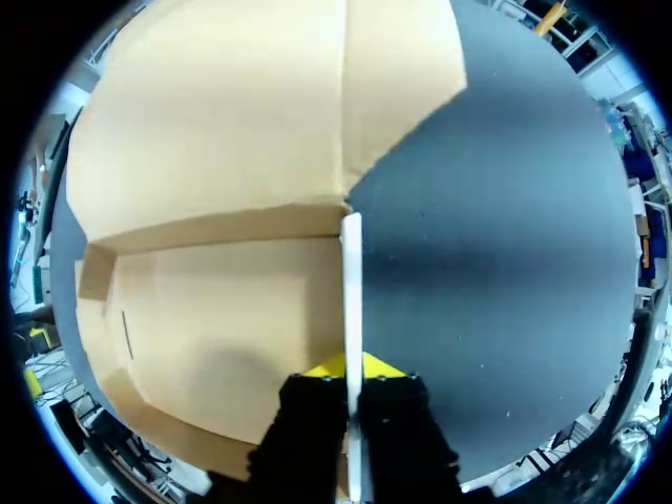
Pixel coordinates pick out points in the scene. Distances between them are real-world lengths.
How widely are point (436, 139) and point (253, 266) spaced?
0.122 meters

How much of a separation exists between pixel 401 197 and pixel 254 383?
0.129 meters

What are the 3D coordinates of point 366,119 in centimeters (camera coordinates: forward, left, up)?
(10.3, -0.9, 8.4)

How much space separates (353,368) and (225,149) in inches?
4.80

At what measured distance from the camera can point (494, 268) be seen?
105mm

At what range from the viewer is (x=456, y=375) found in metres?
0.107

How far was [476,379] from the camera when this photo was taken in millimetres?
107

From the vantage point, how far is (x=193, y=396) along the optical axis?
105 mm

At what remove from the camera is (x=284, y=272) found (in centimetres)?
10.3

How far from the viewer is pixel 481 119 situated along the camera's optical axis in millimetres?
103

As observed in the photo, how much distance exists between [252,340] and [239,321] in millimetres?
12

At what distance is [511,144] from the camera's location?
0.103 meters

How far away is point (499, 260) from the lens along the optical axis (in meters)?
0.105

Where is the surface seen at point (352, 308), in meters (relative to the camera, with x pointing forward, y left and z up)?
(0.073, 0.000, -0.013)

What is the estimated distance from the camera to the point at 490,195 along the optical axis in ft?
0.342

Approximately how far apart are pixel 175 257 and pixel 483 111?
0.738ft

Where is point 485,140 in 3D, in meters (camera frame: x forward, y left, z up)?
(0.103, -0.086, 0.083)

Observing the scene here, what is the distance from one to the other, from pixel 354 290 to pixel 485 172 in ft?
0.349
